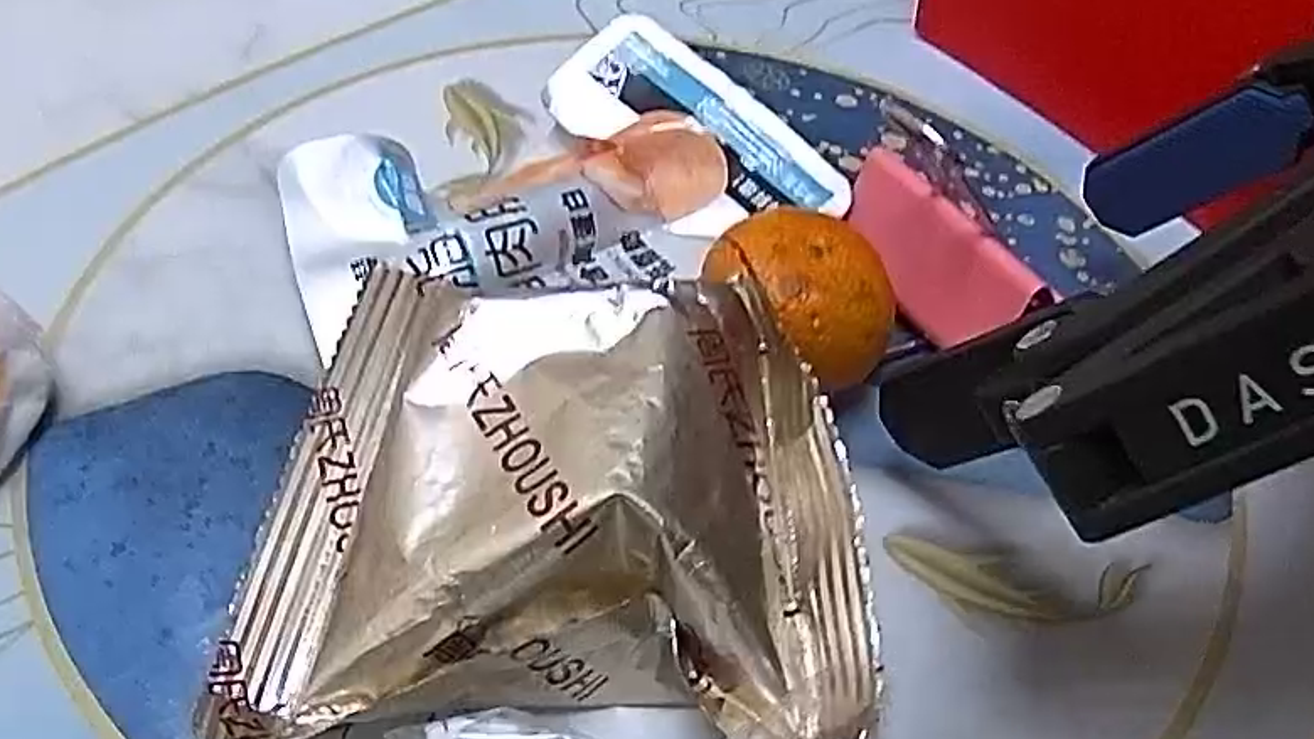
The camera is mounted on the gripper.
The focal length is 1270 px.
Along its longest axis, how long is the gold foil packet (centimetres)? The estimated length of the gold foil packet is 9.0 centimetres.
please estimate depth for the gold foil packet
Give it in centimetres. In this image, the depth of the gold foil packet is roughly 17.4 centimetres.
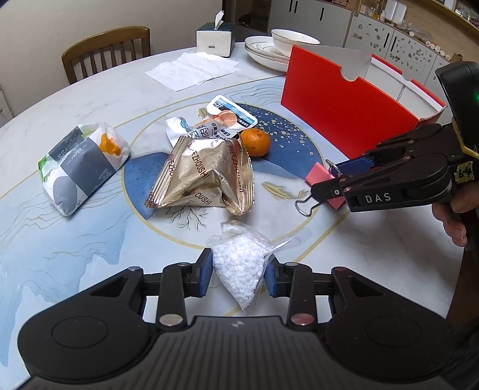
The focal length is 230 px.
please estimate depth for the gold foil packet
Give it in centimetres. In this image, the depth of the gold foil packet is roughly 18.9 centimetres.
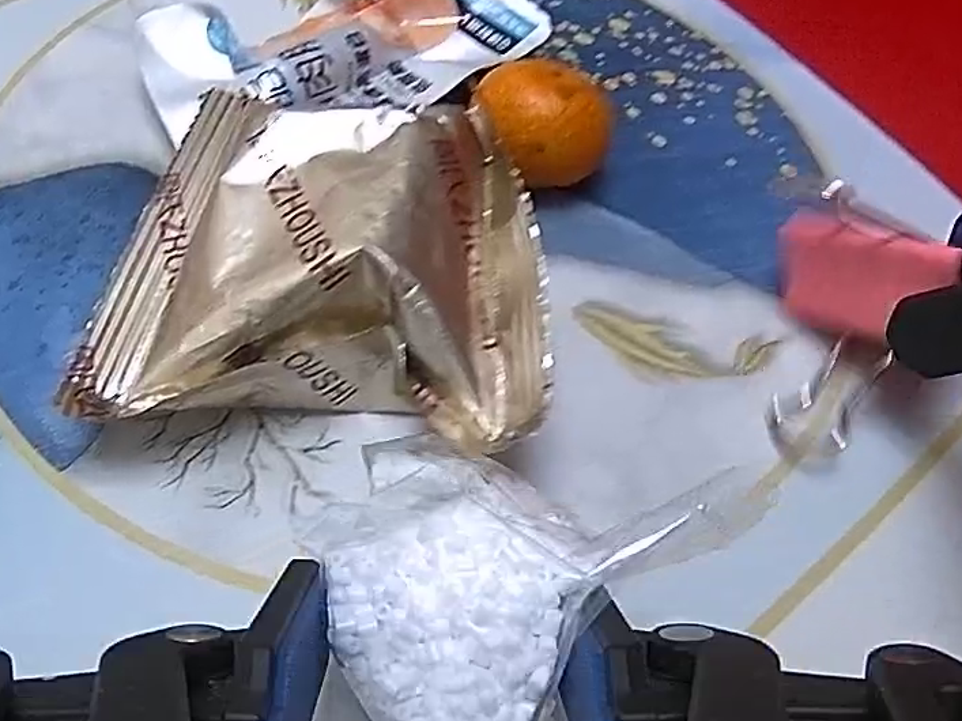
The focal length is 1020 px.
please estimate depth for the gold foil packet
Give it in centimetres. In this image, the depth of the gold foil packet is roughly 19.5 centimetres.
